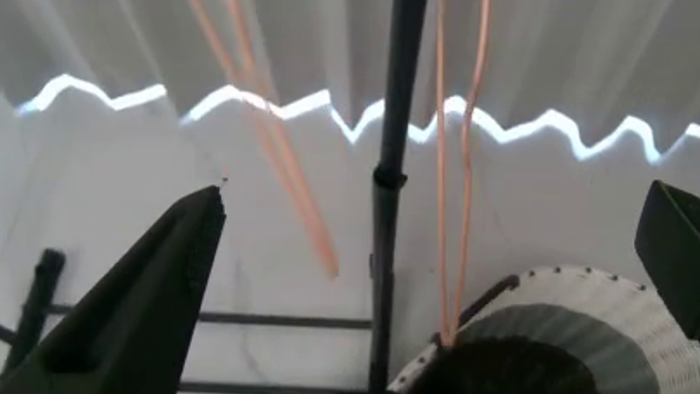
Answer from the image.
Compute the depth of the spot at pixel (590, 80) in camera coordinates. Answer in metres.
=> 1.26
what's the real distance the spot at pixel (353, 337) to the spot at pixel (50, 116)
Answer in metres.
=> 0.92
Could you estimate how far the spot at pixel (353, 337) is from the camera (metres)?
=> 1.17
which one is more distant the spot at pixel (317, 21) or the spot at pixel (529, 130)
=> spot at pixel (529, 130)
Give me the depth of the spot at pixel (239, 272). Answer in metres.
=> 1.24
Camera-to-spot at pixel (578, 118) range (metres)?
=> 1.38
